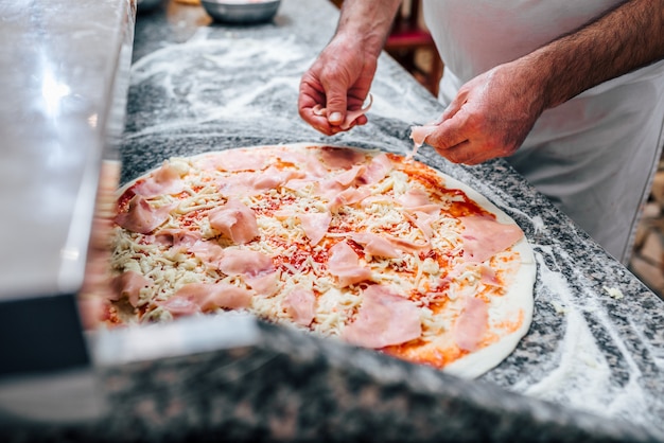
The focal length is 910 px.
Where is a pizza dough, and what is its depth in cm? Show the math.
Position in the image: (327, 251)
Edges: (117, 219), (534, 280)
Size in pixels = sqrt((534 - 117)^2 + (280 - 219)^2) = 421 px
True size ≈ 48.1 cm
Depth = focal length * true size / size in pixels = 910 * 48.1 / 421 = 104.0 cm
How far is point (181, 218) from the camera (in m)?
1.100
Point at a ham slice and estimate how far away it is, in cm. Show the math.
Position in the image: (207, 298)
Edges: (159, 303), (251, 294)
Size in pixels = sqrt((251 - 159)^2 + (303 - 294)^2) = 92 px
True size ≈ 9.8 cm
Depth = focal length * true size / size in pixels = 910 * 9.8 / 92 = 96.9 cm
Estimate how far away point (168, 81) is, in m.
1.502
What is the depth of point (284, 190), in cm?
116.0
